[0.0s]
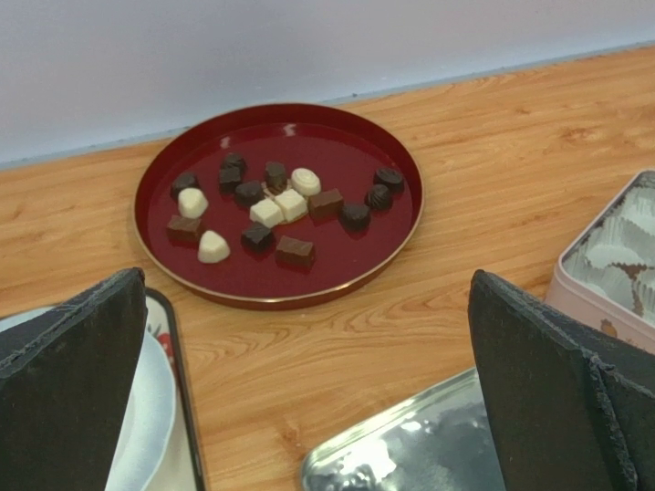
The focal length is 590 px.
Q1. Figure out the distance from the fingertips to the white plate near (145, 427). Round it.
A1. 0.32 meters.

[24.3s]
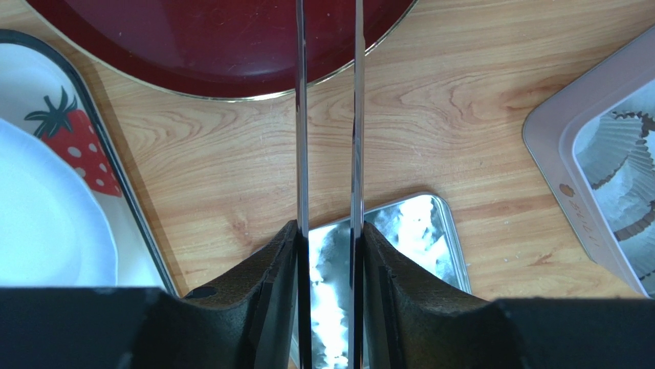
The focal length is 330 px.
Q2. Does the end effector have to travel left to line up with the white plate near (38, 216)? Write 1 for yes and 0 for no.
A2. 1

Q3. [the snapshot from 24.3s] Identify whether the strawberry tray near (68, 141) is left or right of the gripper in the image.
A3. Left.

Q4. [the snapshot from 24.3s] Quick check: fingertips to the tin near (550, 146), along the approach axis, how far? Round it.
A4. 0.09 meters.

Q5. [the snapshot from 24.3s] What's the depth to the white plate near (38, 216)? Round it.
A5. 0.27 meters.

